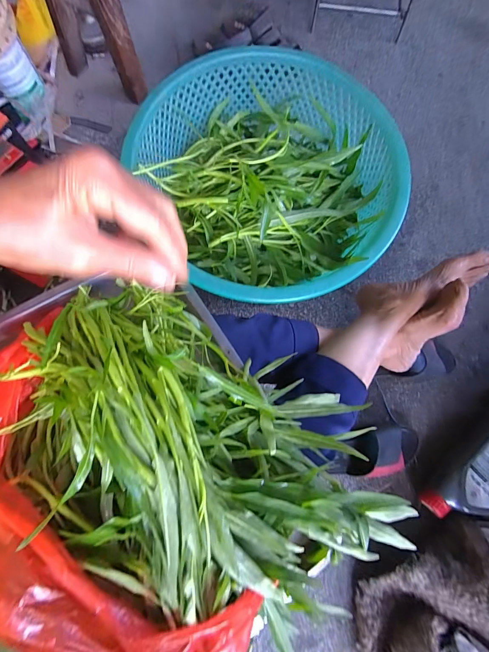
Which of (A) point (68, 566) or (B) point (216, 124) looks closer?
(A) point (68, 566)

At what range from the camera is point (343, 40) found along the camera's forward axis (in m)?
0.859

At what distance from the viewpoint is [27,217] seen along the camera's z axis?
0.528 ft

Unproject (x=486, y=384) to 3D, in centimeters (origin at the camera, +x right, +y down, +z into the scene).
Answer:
(48.7, 11.9, 61.9)

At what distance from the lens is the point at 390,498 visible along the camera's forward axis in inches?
11.79

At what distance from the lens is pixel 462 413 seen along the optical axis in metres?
0.618

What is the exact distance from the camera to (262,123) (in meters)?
0.480

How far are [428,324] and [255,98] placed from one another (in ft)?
1.436

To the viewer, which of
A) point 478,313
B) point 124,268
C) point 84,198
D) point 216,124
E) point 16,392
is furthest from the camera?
point 478,313

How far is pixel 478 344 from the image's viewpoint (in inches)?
25.34

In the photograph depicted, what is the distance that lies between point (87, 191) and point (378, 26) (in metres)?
1.082

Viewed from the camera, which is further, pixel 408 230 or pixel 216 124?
pixel 408 230

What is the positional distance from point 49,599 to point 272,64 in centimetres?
61.5

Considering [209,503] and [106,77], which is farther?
[106,77]

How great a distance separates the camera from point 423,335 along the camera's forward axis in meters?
0.493

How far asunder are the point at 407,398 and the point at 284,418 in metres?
0.424

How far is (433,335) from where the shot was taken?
0.486m

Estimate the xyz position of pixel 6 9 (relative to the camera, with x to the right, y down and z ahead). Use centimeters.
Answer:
(-44.5, -59.2, 57.4)

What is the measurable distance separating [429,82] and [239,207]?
2.684ft

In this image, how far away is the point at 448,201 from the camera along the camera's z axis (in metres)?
0.735

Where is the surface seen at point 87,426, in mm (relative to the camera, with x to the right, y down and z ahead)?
(-126, 81, 248)

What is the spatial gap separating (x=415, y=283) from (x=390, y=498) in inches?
14.11

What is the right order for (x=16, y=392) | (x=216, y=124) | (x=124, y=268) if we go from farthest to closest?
(x=216, y=124)
(x=16, y=392)
(x=124, y=268)
